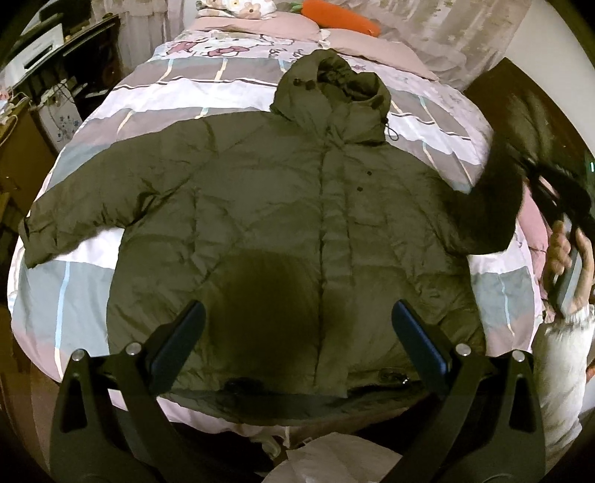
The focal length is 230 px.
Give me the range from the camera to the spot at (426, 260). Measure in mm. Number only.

359

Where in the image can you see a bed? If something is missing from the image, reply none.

(156, 112)

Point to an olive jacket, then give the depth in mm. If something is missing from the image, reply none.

(298, 223), 332 mm

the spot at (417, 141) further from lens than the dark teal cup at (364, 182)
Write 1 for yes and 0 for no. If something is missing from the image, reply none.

none

